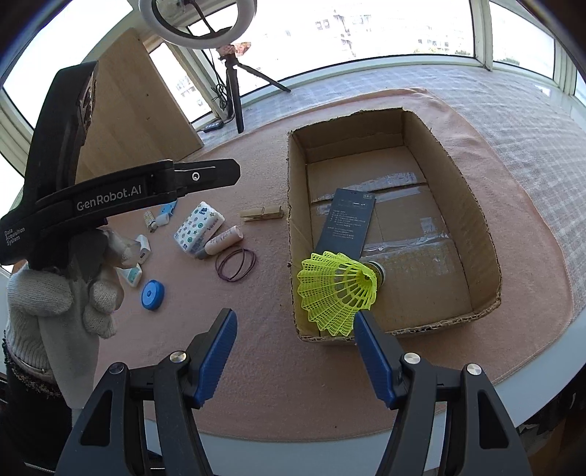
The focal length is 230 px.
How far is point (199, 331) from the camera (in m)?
0.26
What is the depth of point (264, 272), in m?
0.27
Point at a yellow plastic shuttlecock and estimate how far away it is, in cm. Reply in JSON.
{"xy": [336, 286], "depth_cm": 17.6}
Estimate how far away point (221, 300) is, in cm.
26.8
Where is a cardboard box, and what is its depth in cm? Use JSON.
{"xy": [428, 235], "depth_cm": 21.1}
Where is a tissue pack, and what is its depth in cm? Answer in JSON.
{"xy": [204, 220], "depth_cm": 30.3}
